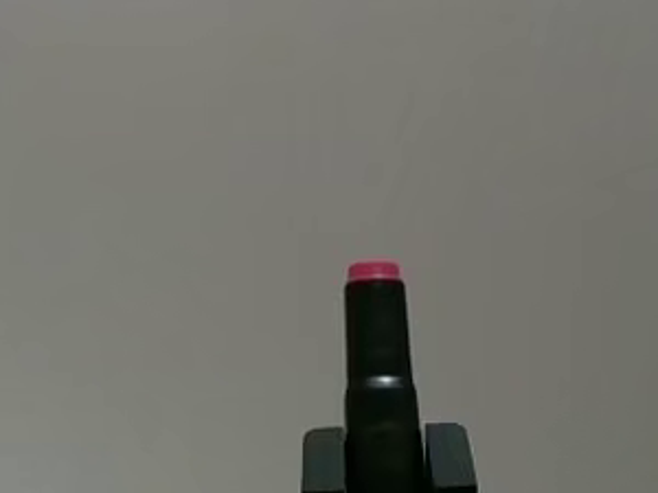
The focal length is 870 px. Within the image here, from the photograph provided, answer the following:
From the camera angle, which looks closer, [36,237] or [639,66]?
[639,66]

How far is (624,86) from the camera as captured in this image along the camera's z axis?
34.9 centimetres

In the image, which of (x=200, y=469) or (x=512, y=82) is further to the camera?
(x=200, y=469)

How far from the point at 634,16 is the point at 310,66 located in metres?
0.145

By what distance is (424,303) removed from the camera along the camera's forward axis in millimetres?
398

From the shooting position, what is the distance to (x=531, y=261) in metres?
0.375

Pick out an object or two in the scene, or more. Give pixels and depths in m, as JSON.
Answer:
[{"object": "pen", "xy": [371, 375], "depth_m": 0.159}]

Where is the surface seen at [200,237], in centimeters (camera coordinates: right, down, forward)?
(-6.4, -0.5, 43.5)

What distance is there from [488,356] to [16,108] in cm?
27.6

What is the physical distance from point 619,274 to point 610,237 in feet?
0.054

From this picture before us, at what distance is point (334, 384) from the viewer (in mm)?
422

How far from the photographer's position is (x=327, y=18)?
1.284 feet

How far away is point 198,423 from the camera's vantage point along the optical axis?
45.4 cm

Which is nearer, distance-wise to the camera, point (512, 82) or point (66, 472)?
point (512, 82)

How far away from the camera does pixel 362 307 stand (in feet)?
0.538

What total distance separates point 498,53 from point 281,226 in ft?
0.431

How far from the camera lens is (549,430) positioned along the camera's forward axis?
1.263 feet

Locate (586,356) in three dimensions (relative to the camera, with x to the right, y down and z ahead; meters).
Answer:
(0.112, 0.047, 0.373)
